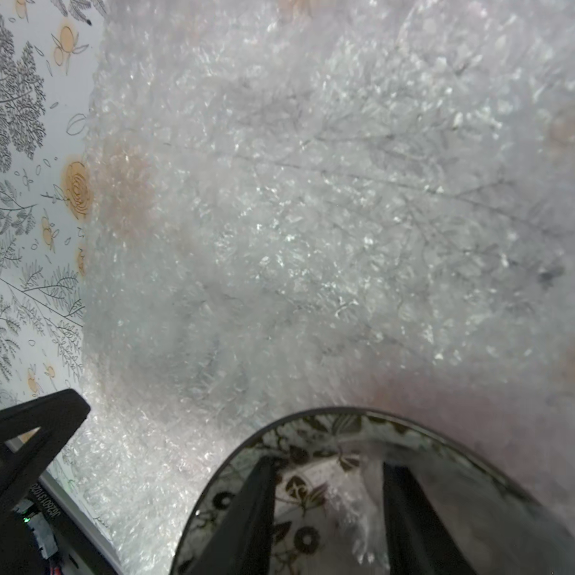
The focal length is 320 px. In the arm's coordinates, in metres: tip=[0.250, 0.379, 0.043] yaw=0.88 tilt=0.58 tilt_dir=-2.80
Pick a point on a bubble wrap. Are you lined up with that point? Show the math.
Bubble wrap: at (440, 212)
Where the gripper would land: (327, 473)
Gap right in the picture: about 0.022 m
Gap up in the picture: about 0.070 m
Picture right, in the arm's axes = (cos(yaw), sin(yaw)) = (cos(0.88), sin(0.88)) = (0.637, 0.771)
Picture up, in the arm's axes = (-sin(yaw), cos(yaw)) = (-0.771, 0.637)
Move = gap right * picture right + gap up * picture up = 0.022 * (0.637, 0.771) + 0.070 * (-0.771, 0.637) = (-0.040, 0.062) m
Target = tip + move = (0.250, 0.379) + (-0.040, 0.062) = (0.210, 0.441) m
Length of the move = sqrt((-0.040)^2 + 0.062^2) = 0.074 m
Lined up (within 0.02 m)? 0.074 >= 0.02, so no
